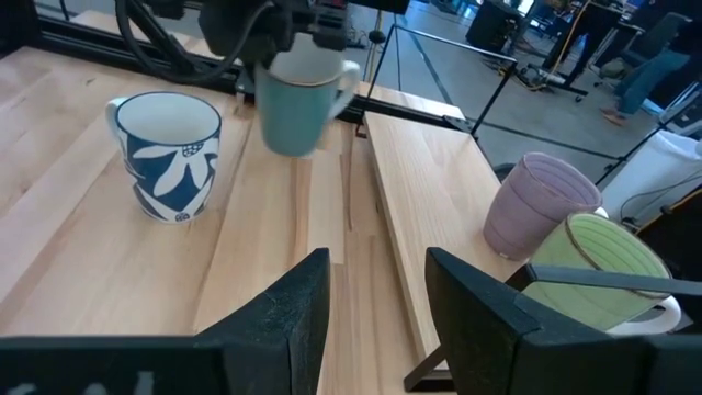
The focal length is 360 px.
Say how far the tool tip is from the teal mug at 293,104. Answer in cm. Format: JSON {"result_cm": 28.9}
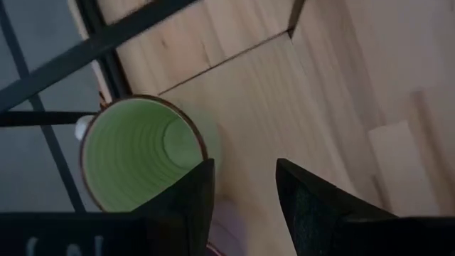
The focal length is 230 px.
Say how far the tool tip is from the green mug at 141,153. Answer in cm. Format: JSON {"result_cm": 12.8}
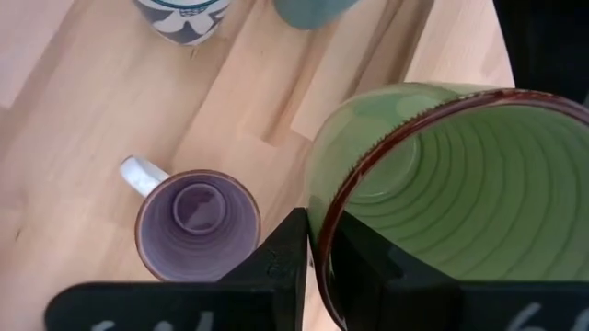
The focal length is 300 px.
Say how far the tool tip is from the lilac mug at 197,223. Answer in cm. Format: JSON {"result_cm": 22.4}
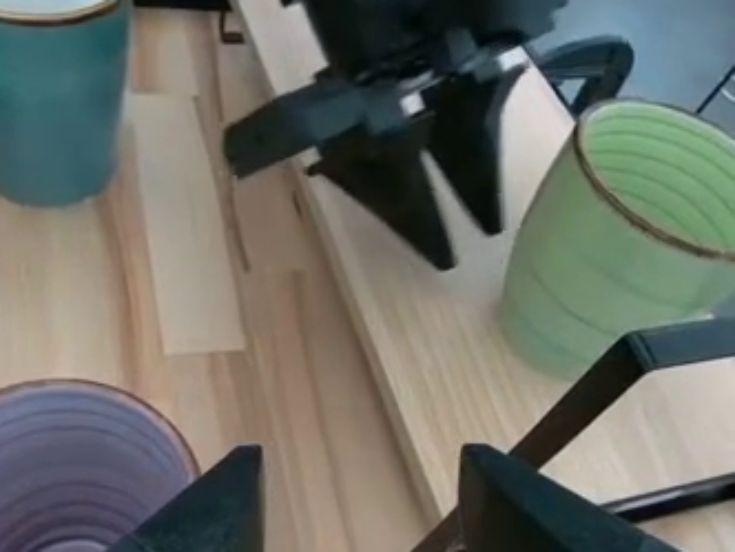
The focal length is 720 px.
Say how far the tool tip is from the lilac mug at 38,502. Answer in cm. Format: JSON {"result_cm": 18.5}
